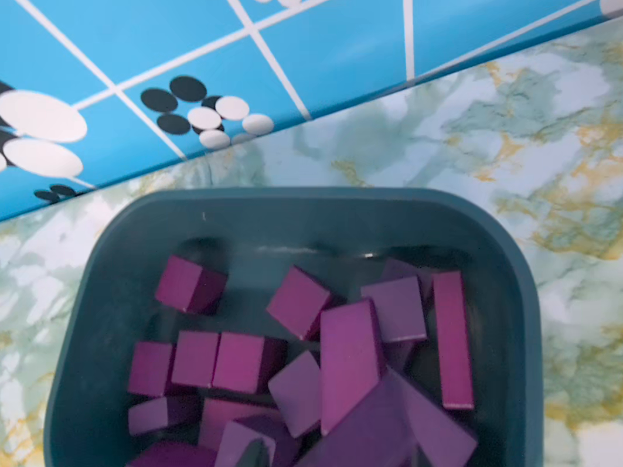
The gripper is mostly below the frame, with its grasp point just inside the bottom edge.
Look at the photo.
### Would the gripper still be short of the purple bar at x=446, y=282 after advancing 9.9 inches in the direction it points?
no

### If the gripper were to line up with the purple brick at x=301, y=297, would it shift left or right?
left

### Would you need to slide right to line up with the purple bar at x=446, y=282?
yes

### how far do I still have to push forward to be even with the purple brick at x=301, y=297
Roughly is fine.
5 inches

